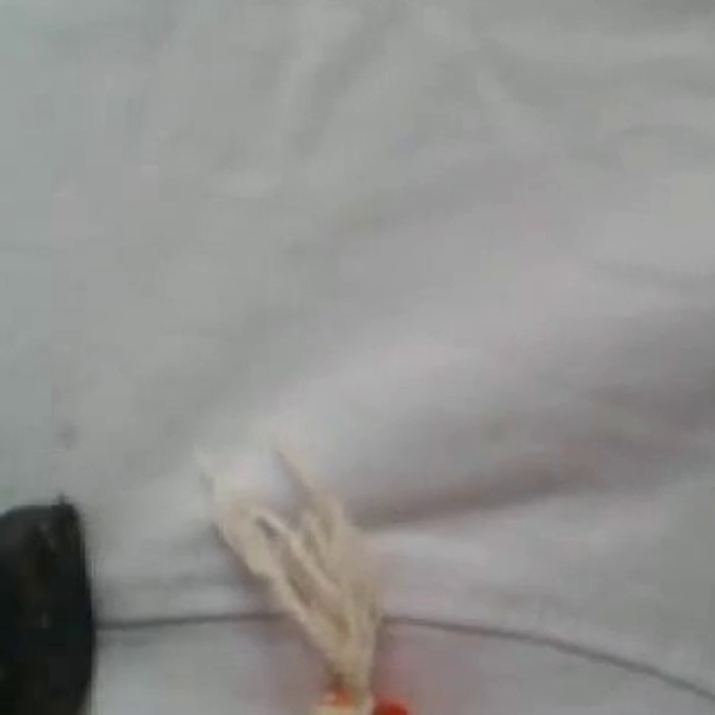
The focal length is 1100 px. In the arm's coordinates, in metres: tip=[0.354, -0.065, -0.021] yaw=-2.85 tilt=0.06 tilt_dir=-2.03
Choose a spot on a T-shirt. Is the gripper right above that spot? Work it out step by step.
T-shirt: at (666, 249)
Going straight down, the gripper lands at: (527, 587)
Offset right in the image ≈ 0.013 m
Offset up in the image ≈ 0.040 m
Image right, in the arm's axes = (cos(yaw), sin(yaw)) = (cos(-2.85), sin(-2.85)) = (-0.958, -0.287)
Image up, in the arm's axes = (-sin(yaw), cos(yaw)) = (0.287, -0.958)
Move = offset right * image right + offset up * image up = 0.013 * (-0.958, -0.287) + 0.040 * (0.287, -0.958) = (-0.001, -0.042) m
Goal = tip + move = (0.354, -0.065) + (-0.001, -0.042) = (0.353, -0.107) m
Distance to move = sqrt((-0.001)^2 + (-0.042)^2) = 0.042 m
Lined up (within 0.02 m)? 0.042 >= 0.02, so no
